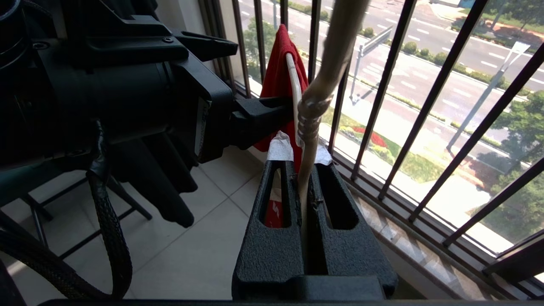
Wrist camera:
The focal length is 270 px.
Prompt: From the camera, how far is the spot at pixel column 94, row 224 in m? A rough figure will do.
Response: 1.3 meters

